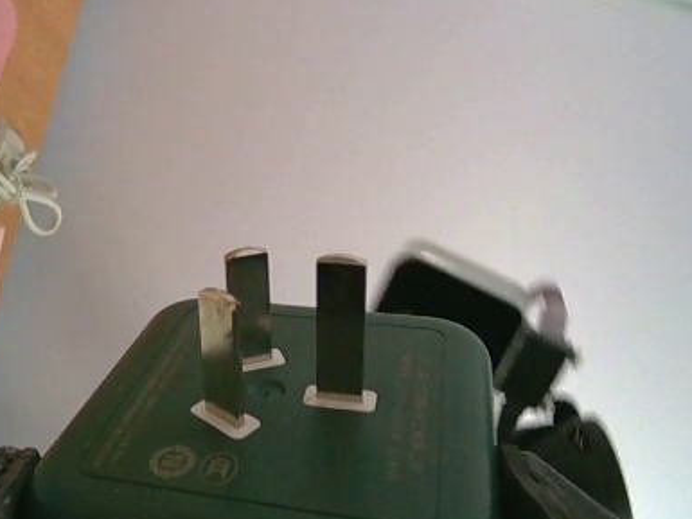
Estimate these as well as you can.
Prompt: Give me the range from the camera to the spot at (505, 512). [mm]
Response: 90 millimetres.

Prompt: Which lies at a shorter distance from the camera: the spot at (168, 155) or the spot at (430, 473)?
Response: The spot at (430, 473).

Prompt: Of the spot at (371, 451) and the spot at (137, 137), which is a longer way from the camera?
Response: The spot at (137, 137).

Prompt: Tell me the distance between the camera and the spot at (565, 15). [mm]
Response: 821 millimetres.

